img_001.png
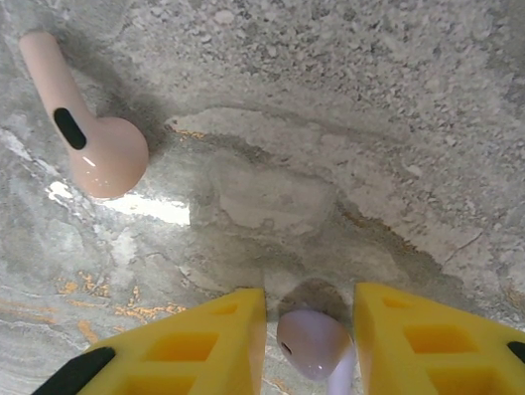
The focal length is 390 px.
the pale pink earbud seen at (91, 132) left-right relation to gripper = left
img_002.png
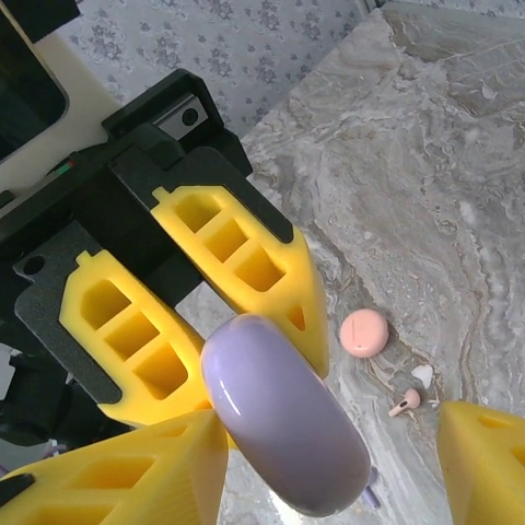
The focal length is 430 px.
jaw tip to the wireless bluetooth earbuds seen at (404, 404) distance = 0.301 m
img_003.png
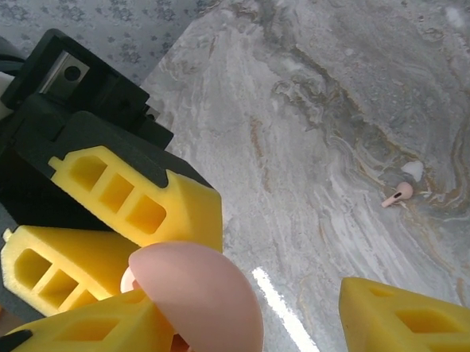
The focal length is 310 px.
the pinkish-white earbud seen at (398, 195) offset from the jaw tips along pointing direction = 0.191 m
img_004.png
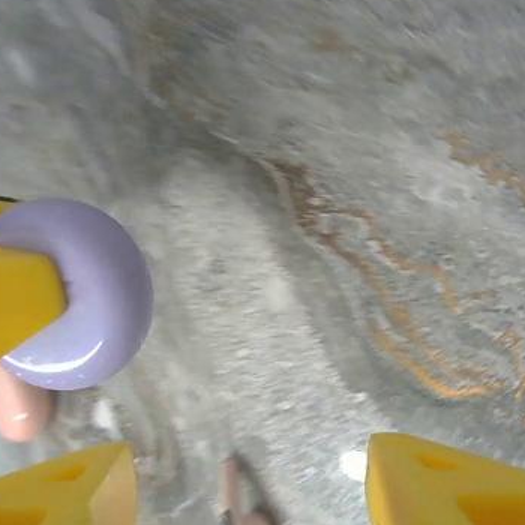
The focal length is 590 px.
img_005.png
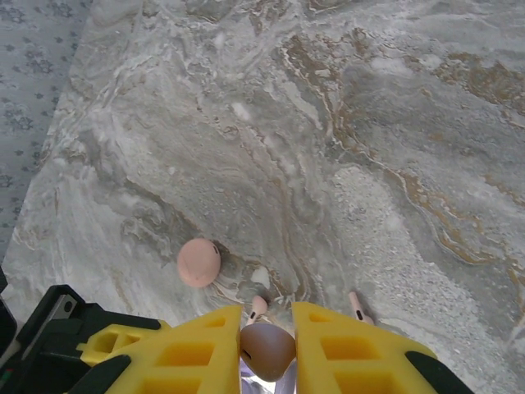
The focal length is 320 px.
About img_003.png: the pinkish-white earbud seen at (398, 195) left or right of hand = right
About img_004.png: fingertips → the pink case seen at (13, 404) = 0.233 m
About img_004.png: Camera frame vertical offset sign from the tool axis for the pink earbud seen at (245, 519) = down
